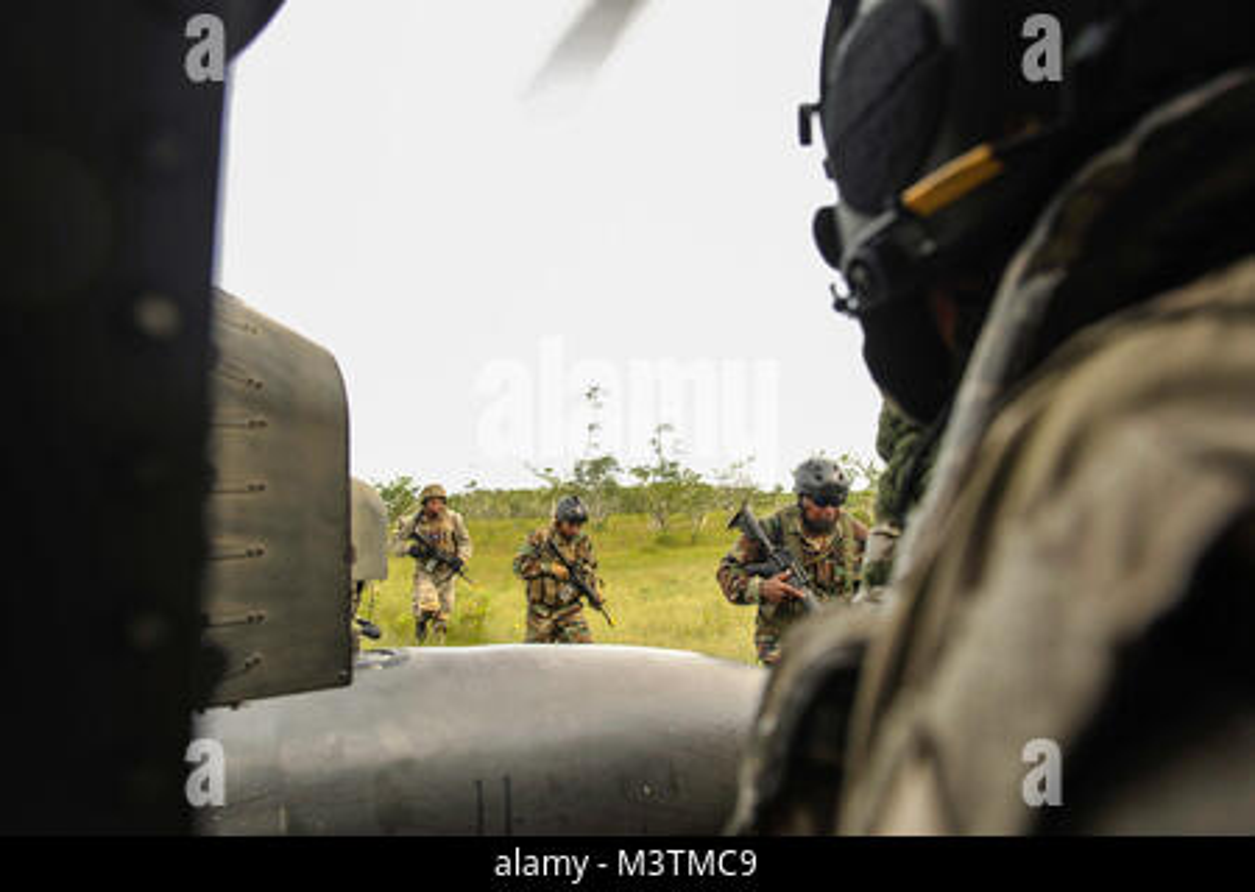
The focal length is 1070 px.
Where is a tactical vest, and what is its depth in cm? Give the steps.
Position in the image: (826, 556)
Edges: (779, 514), (857, 586)
Size in pixels = sqrt((857 - 779)**2 + (586 - 514)**2) = 106 px
Real size ~ 49.2 cm
Depth = focal length * real size / size in pixels = 1070 * 49.2 / 106 = 496.6 cm
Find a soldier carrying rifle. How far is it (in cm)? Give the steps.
Position in the image: (796, 556)
Edges: (754, 642), (840, 469)
Size in pixels = sqrt((840 - 754)**2 + (642 - 469)**2) = 193 px
Real size ~ 89.0 cm
Depth = focal length * real size / size in pixels = 1070 * 89.0 / 193 = 493.4 cm
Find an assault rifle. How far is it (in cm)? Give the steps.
Position in the image: (773, 558)
Edges: (734, 514), (815, 609)
Size in pixels = sqrt((815 - 734)**2 + (609 - 514)**2) = 125 px
Real size ~ 56.7 cm
Depth = focal length * real size / size in pixels = 1070 * 56.7 / 125 = 485.4 cm
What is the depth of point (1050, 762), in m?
1.366
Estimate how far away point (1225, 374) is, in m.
1.353
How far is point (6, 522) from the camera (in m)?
1.419
